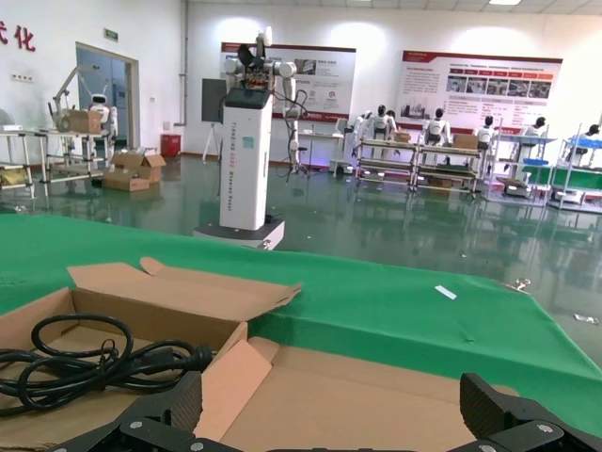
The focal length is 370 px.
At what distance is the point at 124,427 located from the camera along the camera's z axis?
0.361 feet

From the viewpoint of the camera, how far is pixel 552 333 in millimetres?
553

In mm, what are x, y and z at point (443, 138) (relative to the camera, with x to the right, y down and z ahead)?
(2220, -1411, 5806)

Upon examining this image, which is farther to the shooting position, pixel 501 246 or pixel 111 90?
pixel 111 90

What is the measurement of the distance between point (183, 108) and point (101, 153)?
214.0 centimetres

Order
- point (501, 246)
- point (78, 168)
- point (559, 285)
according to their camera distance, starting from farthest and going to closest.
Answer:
point (78, 168) → point (501, 246) → point (559, 285)

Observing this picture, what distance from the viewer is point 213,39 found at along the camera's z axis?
6.47 metres

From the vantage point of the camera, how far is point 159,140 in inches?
261.98

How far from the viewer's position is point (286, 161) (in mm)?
6295

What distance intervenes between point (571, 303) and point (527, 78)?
4641 mm

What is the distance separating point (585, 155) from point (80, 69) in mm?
7142

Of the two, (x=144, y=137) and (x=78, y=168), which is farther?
(x=144, y=137)

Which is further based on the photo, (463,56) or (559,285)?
(463,56)

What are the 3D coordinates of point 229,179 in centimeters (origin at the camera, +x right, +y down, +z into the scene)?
(-51.6, -34.0, 257.5)

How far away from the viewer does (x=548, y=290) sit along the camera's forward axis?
106.11 inches

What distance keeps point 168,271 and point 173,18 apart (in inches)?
283.90

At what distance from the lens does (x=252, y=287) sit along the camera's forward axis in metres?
0.64

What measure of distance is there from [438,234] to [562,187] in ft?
9.29

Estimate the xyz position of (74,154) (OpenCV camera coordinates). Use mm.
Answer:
(-3051, -979, 4880)

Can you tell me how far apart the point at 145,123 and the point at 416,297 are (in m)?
6.65

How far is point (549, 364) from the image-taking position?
469mm

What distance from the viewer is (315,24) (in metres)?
6.11

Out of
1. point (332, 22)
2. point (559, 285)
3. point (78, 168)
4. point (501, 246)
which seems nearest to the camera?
point (559, 285)
